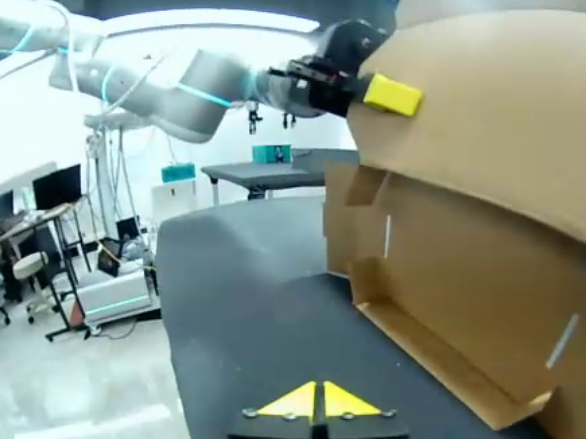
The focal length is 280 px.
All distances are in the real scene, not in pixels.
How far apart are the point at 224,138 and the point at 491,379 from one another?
313.7 cm

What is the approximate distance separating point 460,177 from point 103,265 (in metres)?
1.799

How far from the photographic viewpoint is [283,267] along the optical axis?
37.6 centimetres

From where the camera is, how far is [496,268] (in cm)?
15.8

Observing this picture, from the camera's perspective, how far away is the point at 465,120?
0.146 m

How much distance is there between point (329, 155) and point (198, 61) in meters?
1.178

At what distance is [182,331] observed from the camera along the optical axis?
0.797 feet

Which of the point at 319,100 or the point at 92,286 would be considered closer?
the point at 319,100

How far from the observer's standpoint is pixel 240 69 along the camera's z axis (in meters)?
0.390

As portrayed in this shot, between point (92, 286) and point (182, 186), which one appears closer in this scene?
point (92, 286)

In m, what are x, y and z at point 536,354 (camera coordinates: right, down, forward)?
(0.168, 0.083, 0.123)

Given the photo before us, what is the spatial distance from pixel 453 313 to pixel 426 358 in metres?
0.046

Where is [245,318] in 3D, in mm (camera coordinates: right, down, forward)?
(-48, 97, 265)

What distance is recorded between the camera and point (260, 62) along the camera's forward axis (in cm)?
40.1

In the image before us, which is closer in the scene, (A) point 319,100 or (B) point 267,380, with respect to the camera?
(B) point 267,380

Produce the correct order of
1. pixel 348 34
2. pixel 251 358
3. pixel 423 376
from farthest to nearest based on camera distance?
pixel 348 34, pixel 251 358, pixel 423 376

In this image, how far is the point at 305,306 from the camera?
0.935ft

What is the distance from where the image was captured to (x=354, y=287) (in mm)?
282

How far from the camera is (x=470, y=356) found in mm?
183

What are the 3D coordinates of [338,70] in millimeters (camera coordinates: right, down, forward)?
(39, -145, 241)

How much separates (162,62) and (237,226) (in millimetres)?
352

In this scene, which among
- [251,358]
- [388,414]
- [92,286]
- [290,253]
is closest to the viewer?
[388,414]

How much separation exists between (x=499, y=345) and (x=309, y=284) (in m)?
0.222
